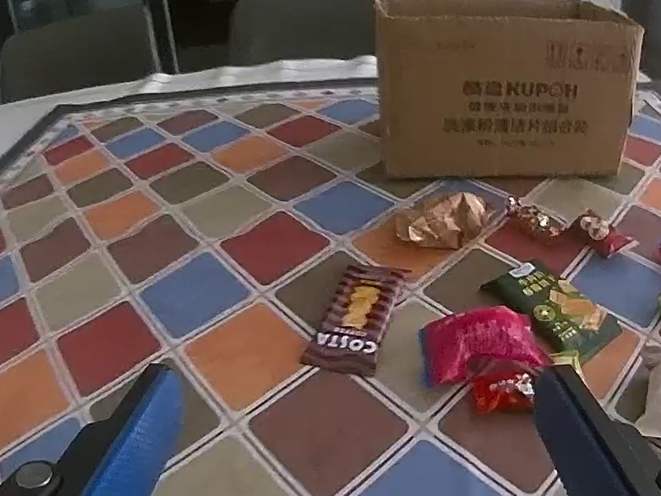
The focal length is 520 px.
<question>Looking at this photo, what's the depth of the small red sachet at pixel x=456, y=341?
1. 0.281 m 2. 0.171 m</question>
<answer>1.</answer>
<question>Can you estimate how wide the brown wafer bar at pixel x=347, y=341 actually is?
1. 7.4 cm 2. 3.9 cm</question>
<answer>2.</answer>
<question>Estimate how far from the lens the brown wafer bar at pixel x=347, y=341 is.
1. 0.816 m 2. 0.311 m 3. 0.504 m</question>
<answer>2.</answer>
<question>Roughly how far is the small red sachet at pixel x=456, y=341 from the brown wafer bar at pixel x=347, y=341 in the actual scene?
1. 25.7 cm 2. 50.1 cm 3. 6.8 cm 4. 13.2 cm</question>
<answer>3.</answer>
